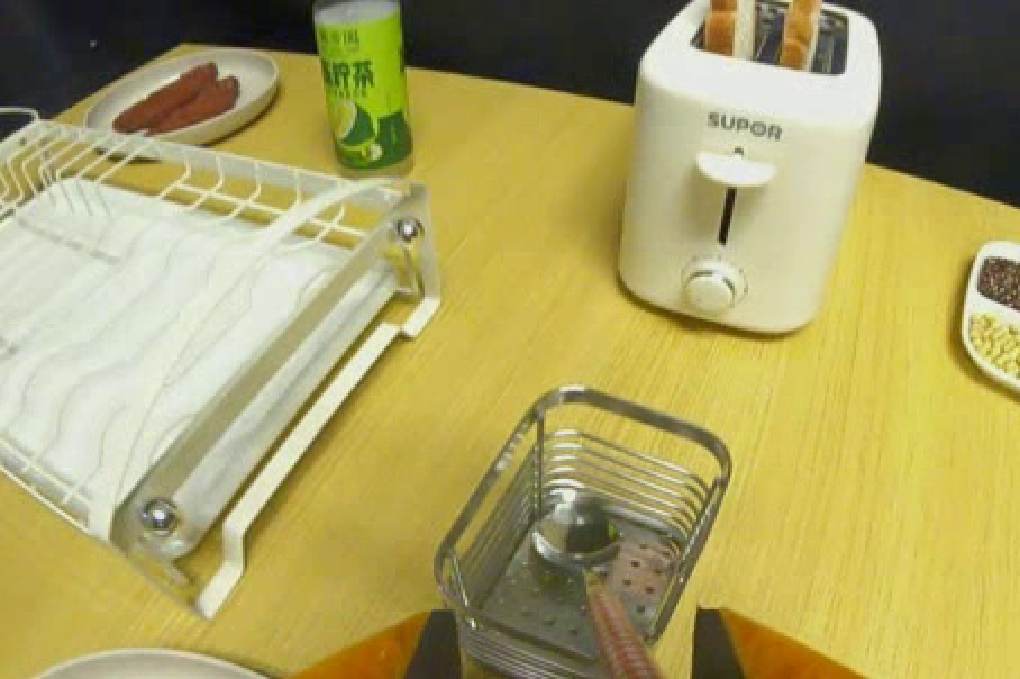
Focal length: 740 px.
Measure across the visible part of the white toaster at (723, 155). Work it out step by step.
Physical size ≈ 10.9 cm
Edge pixels: (633, 141), (857, 177)
Apparent size = √((857 − 633)² + (177 − 141)²) = 227 px
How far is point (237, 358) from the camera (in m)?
0.354
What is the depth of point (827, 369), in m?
0.385
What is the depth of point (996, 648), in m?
0.261
